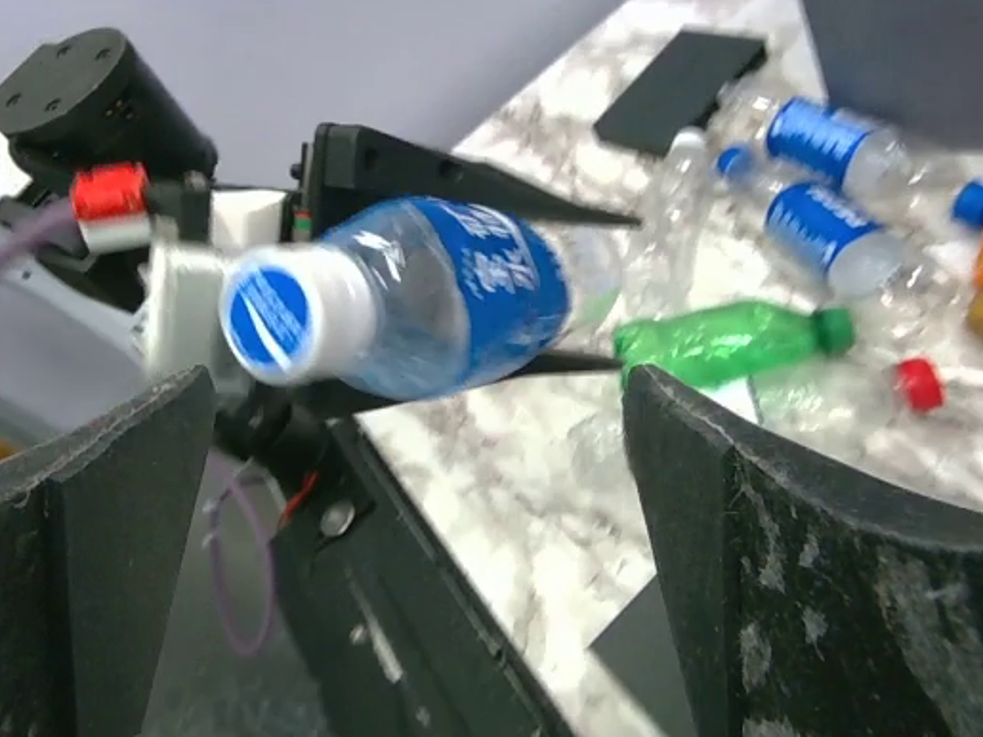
> Would the green bottle at [712, 346] be right of centre in a horizontally flipped copy of this image?
no
> Approaching the blue-labelled bottle at [428, 296] to sweep it over to the green bottle at [712, 346]: come at it from the left or right, in camera terms?
left
> With only the camera's flash as light, would the green bottle at [712, 346] receive less flash light than the blue-labelled bottle at [428, 296]?
yes
